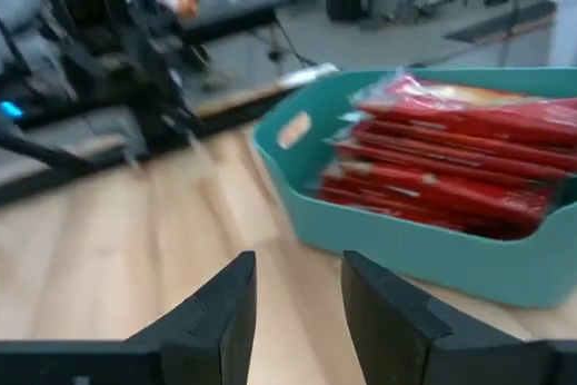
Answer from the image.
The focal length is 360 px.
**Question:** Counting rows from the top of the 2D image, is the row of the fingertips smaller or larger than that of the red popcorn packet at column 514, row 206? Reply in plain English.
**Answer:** The row number is larger for the fingertips.

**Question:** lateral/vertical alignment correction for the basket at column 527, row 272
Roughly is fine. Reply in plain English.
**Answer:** In the wrist camera view, aligning the jaws with the basket at column 527, row 272 takes a move of 0.16 m right and 0.07 m down.

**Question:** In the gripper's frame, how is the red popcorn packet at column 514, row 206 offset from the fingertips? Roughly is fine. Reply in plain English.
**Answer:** In the end effector's own frame, reaching the red popcorn packet at column 514, row 206 takes a move of 0.17 m right, 0.04 m down and 0.14 m forward.

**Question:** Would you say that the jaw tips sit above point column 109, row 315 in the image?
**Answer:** Yep.

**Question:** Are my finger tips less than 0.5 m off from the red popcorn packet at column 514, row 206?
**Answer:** yep

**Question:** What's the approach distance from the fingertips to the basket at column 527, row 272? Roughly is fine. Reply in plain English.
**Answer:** Depth-wise, along the approach, the basket at column 527, row 272 lies in front of the fingers by 0.11 m.

